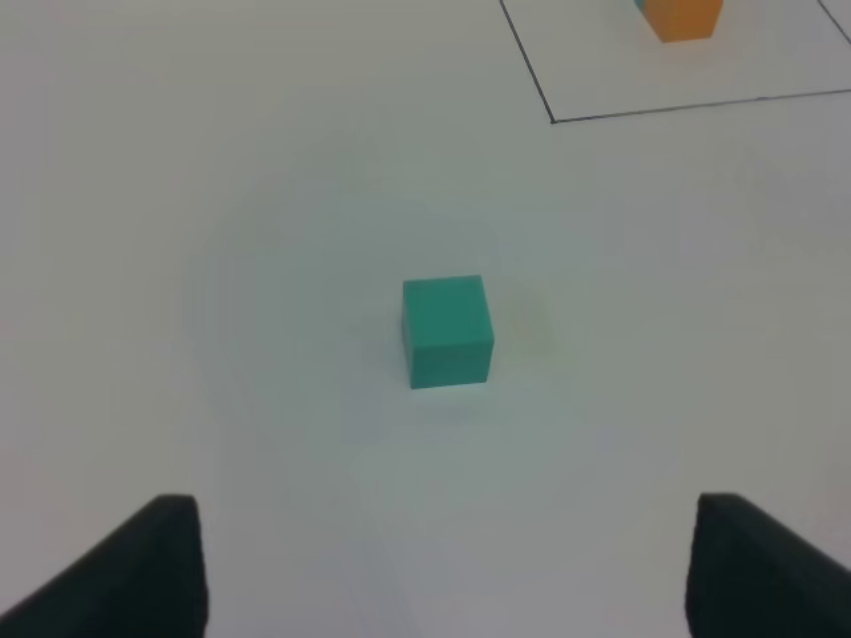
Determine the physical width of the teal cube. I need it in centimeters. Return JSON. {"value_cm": 4.2}
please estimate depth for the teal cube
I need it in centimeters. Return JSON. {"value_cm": 38.5}
